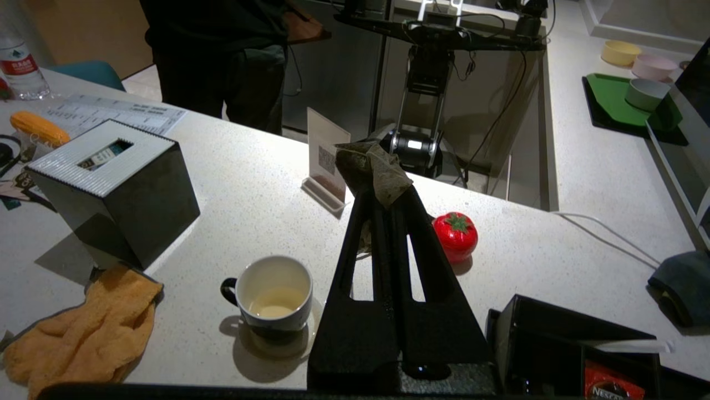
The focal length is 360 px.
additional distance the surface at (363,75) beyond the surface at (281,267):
45 in.
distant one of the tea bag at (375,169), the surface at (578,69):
The surface at (578,69).
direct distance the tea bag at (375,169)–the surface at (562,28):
63 in.
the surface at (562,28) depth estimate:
52 in.
